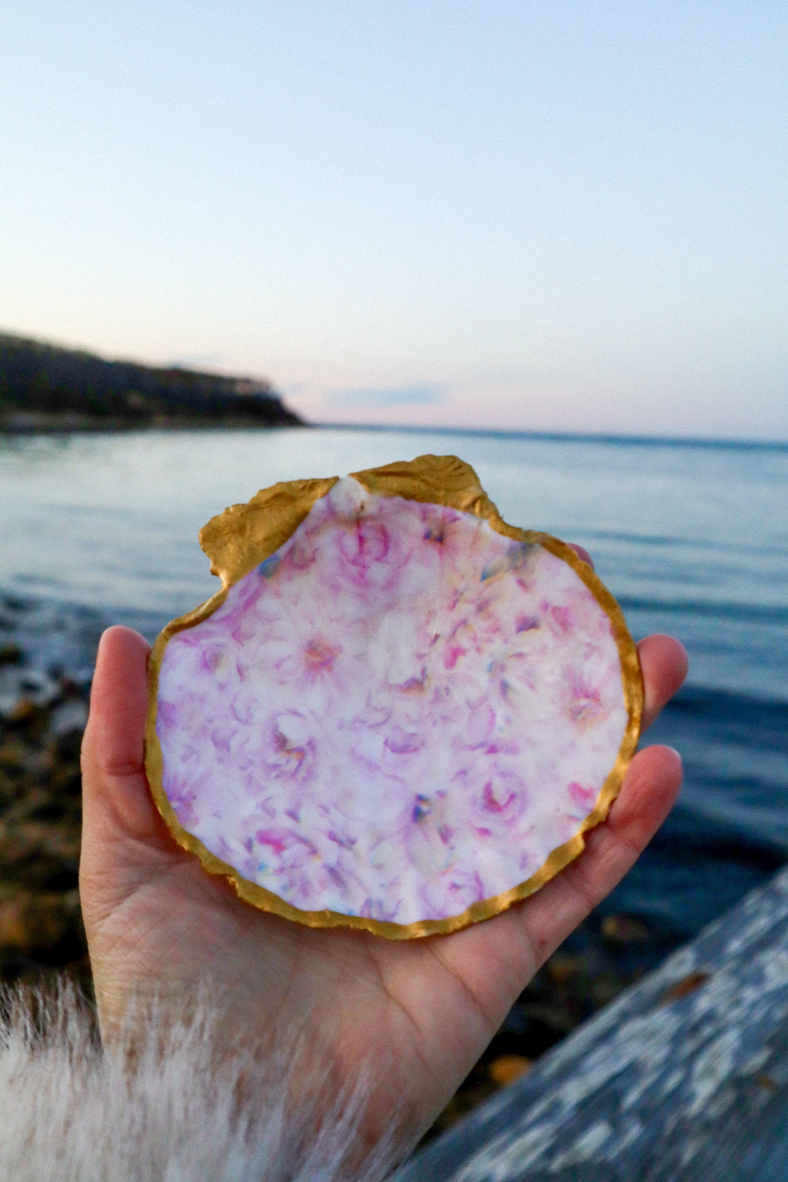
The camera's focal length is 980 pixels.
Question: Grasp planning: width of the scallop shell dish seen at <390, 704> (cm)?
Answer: ~10.8 cm

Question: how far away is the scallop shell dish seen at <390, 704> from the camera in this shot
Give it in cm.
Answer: ~22.2 cm

